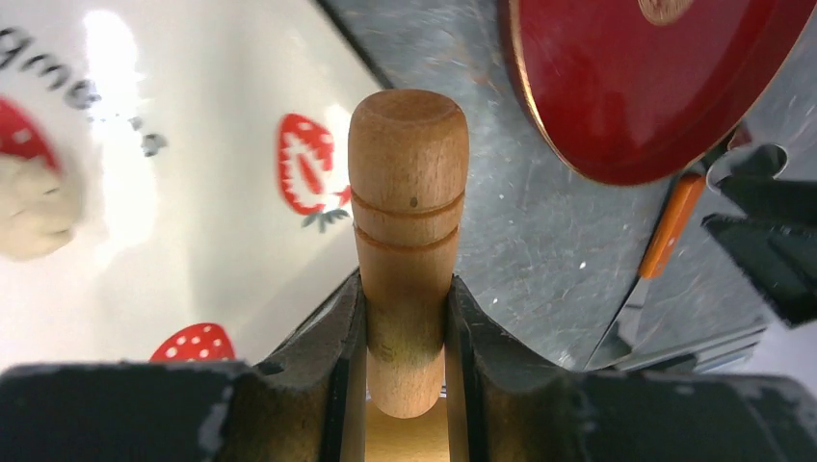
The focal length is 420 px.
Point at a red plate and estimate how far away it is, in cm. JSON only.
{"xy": [642, 74], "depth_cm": 30.9}
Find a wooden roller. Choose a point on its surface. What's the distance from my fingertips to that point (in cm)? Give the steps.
Where the fingertips would meet: pixel (409, 284), depth ≈ 14.9 cm
Wooden roller: pixel (409, 129), depth ≈ 8.6 cm
Ahead = object depth - fingertip depth = 8.6 - 14.9 = -6.3 cm
Right of the fingertips ≈ 0.1 cm
Down from the fingertips ≈ -4.0 cm
Distance = √(ahead² + right² + down²) = √((-6.3)² + 0.1² + (-4.0)²) = 7.5 cm
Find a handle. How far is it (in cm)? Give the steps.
Pixel: (690, 185)
Opposite edges: (648, 277), (696, 173)
Size in pixels = √((696 - 648)² + (277 - 173)²) = 115 px
Real size ≈ 11.1 cm
Distance from the camera = focal length · real size / size in pixels = 420 · 11.1 / 115 = 40.5 cm
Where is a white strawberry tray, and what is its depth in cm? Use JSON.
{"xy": [179, 100], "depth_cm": 18.9}
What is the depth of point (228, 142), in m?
0.206
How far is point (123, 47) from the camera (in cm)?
17.2
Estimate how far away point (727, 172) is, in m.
0.356
